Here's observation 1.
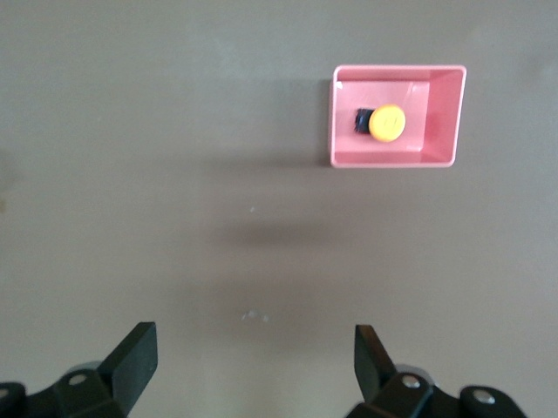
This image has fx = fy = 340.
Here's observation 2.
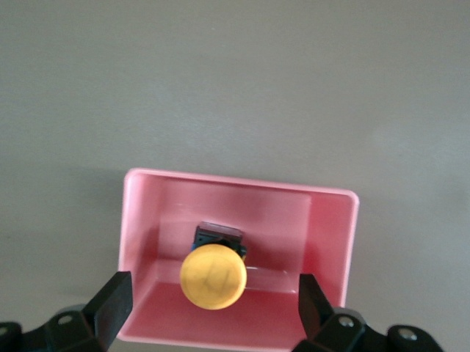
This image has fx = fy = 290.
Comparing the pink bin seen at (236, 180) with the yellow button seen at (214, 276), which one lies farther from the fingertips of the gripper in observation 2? pink bin
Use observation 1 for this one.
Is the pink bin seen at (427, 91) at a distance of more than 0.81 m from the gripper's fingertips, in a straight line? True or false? false
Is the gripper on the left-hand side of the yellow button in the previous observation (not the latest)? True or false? true
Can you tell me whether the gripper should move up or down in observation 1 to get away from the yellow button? down
